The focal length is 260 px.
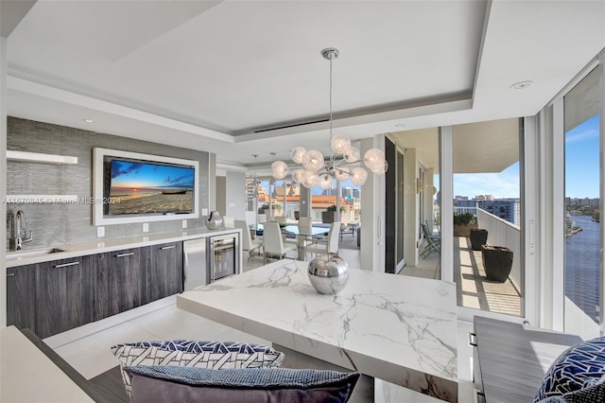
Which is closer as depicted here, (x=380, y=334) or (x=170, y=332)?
(x=380, y=334)

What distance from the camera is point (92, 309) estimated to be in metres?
2.61

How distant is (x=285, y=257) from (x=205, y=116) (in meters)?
3.57

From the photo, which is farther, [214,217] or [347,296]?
[214,217]

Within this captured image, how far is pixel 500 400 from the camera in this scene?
113 centimetres

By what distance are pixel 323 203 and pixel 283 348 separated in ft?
23.6

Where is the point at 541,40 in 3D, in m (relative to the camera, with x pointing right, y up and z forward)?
(1.25, 0.84, 1.37)

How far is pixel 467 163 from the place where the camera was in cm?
319

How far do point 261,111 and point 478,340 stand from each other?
9.44ft

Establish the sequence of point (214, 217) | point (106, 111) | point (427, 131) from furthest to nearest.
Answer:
point (214, 217), point (427, 131), point (106, 111)

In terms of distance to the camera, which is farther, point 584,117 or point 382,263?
point 382,263

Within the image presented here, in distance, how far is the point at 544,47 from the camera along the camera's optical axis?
1438 mm

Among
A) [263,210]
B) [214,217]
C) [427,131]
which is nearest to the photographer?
[427,131]

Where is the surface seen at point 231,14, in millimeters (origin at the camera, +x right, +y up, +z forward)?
(-390, 1019, 1428)

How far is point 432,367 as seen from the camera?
94 centimetres

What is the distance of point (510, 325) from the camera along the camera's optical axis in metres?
1.80

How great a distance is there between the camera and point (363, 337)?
113 centimetres

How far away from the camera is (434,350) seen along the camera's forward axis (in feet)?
3.43

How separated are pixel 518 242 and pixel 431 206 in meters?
0.97

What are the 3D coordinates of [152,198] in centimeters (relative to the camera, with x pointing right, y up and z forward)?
(-214, 5, 373)

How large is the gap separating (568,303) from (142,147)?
5133mm

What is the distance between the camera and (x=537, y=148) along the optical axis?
9.04 ft

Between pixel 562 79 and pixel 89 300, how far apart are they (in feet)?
14.4
